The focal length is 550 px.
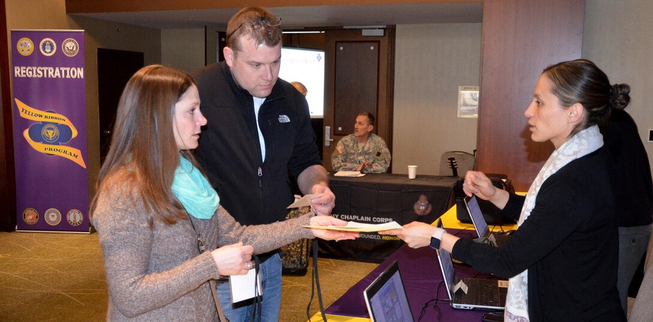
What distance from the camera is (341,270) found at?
5160 mm

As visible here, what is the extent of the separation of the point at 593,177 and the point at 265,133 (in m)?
1.11

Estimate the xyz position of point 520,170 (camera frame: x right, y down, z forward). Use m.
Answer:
(1.68, 0.08, 4.77)

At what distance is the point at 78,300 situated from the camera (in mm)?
4262

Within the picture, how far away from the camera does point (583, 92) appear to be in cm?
181

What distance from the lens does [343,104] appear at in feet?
26.5

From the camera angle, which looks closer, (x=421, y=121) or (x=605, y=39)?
(x=605, y=39)

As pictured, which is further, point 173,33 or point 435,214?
point 173,33

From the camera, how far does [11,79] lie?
21.5 ft

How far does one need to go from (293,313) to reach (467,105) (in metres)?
4.68

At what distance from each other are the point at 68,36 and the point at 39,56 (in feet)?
1.31

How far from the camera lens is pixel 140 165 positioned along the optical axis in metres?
1.43

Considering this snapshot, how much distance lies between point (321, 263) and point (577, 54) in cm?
297

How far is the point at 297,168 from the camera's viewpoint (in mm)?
2258

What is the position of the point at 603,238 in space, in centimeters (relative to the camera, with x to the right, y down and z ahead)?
(87, 24, 173)

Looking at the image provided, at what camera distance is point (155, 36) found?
888 cm

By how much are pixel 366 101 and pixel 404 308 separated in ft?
20.8

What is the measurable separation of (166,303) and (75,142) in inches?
216

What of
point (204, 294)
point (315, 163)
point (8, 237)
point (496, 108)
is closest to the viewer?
point (204, 294)

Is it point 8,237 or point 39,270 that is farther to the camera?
point 8,237

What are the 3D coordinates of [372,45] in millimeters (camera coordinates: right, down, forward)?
(659, -1662, 7891)

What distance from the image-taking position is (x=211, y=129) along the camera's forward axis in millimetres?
1889

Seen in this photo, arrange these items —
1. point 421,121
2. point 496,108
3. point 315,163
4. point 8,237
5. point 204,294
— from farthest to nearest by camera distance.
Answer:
point 421,121, point 8,237, point 496,108, point 315,163, point 204,294
